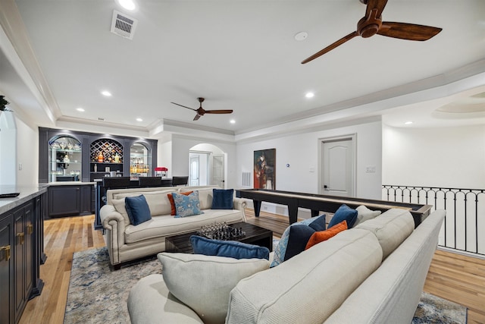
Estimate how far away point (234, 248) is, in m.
1.032
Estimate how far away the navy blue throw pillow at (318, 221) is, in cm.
146.1
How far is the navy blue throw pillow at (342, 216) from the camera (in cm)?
179.1
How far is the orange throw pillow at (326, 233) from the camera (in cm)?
114.6
